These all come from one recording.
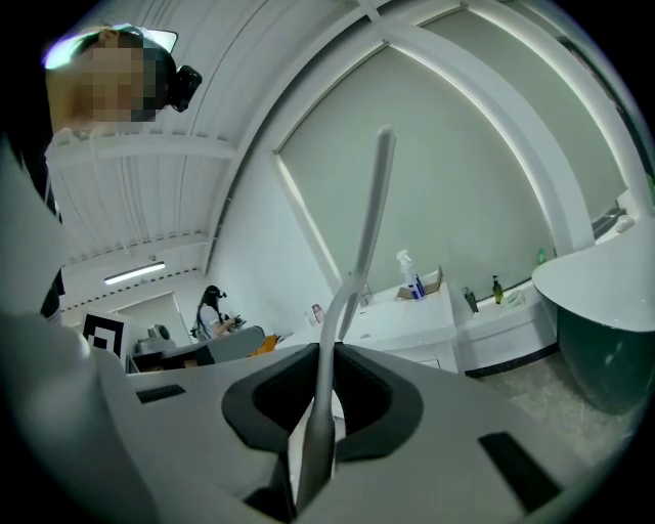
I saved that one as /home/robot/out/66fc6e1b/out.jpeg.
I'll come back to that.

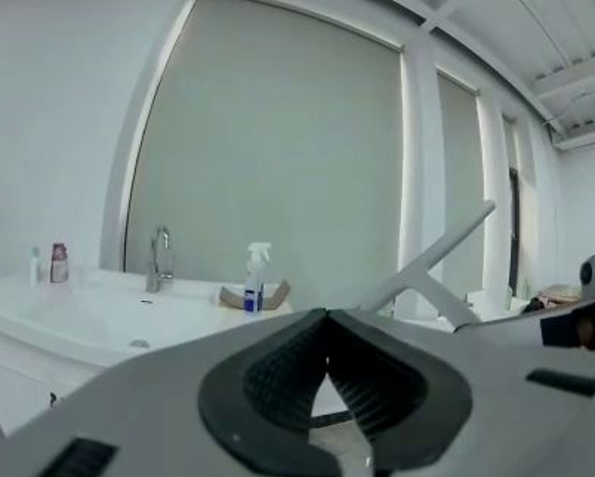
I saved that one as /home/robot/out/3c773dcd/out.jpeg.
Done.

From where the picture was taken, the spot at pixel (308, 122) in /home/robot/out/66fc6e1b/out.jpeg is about 119.6 cm away.
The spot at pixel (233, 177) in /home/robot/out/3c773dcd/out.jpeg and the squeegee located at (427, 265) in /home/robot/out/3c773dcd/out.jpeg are 106.3 cm apart.
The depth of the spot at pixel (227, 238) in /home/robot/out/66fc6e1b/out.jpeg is 224.4 cm.
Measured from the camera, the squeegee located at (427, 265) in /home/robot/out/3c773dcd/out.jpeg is 18.2 cm away.
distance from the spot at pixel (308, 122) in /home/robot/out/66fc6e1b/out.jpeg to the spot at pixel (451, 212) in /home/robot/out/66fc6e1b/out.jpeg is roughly 148.1 cm
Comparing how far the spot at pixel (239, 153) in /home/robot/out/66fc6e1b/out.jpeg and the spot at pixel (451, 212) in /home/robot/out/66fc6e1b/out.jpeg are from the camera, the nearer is the spot at pixel (451, 212) in /home/robot/out/66fc6e1b/out.jpeg.
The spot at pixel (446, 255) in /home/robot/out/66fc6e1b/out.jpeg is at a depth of 85.2 cm.
